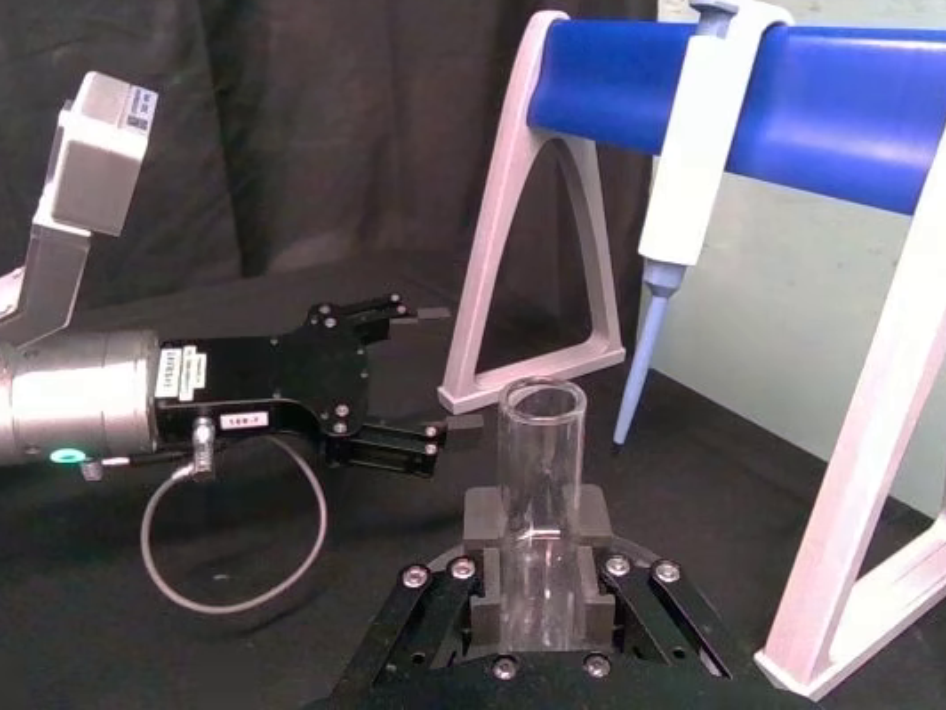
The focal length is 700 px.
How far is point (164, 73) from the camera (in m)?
0.647
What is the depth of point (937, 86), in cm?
25.9
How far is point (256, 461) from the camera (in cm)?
45.9
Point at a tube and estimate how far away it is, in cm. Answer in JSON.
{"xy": [550, 548], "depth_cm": 14.1}
